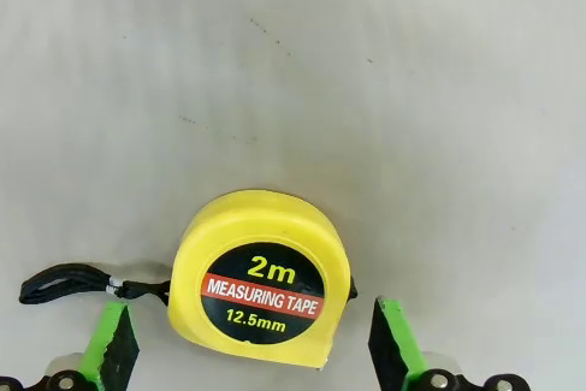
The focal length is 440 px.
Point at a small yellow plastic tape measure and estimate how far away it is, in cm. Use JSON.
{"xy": [261, 272], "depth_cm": 13.2}
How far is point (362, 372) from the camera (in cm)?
16.9
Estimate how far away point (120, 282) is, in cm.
14.5
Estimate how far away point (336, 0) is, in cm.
12.6
